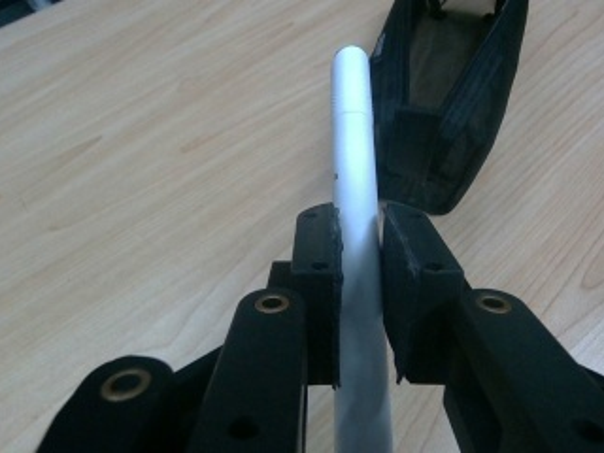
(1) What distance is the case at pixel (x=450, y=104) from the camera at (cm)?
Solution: 17.8 centimeters
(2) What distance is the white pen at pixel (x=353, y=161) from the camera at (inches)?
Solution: 4.6 inches
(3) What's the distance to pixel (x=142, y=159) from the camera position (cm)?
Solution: 27.6 centimeters
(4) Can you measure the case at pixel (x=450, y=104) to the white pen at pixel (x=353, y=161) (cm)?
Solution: 8.7 centimeters
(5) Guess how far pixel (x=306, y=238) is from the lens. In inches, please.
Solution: 3.5 inches
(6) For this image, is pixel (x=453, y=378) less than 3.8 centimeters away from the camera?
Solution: No
